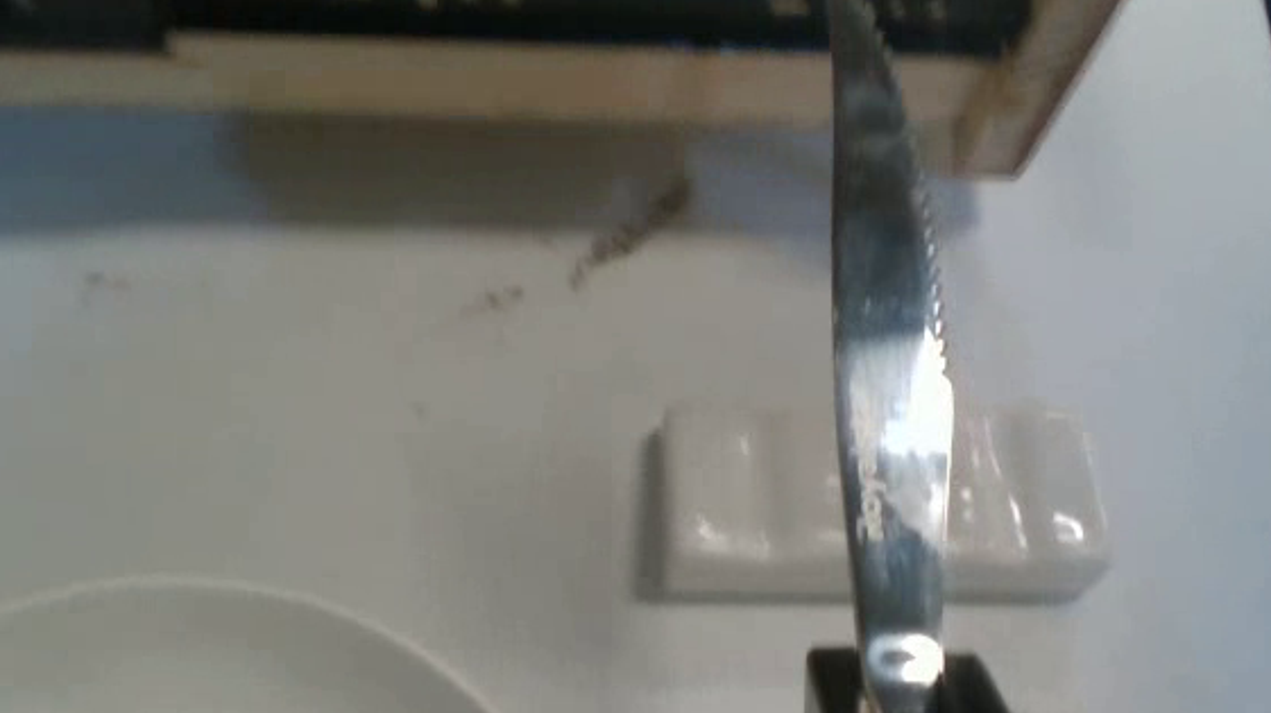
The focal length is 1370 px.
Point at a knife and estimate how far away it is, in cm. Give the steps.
Position in the image: (891, 390)
Endpoints: (837, 376), (943, 372)
Apparent size = √((943 − 837)² + (376 − 372)²) = 106 px
Actual size ≈ 1.4 cm
Depth = focal length × actual size / apparent size = 1370 × 1.4 / 106 = 18.1 cm
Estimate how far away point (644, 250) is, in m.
0.36
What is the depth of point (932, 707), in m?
0.17
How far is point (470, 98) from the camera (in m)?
0.32
